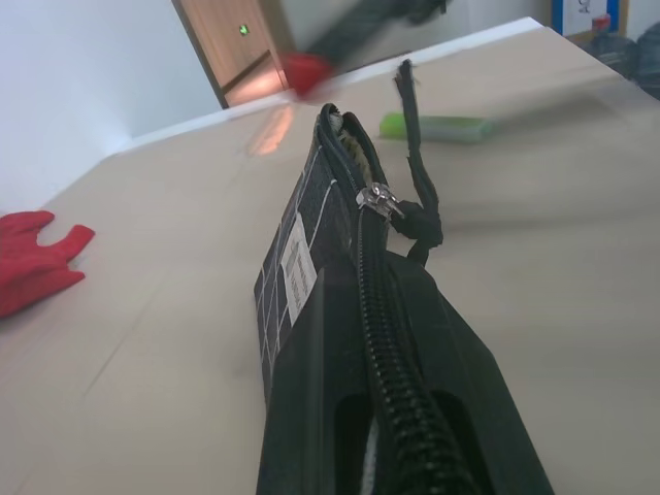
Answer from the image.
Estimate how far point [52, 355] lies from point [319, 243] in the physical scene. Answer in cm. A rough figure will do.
roughly 29 cm
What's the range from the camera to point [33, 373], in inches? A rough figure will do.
Somewhere near 12 in.
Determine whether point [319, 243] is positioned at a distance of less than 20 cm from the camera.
yes
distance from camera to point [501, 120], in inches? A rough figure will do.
Roughly 14 in.
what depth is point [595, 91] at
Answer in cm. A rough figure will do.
I'd estimate 35 cm.
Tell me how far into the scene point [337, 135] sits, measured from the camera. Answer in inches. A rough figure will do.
Roughly 5 in.
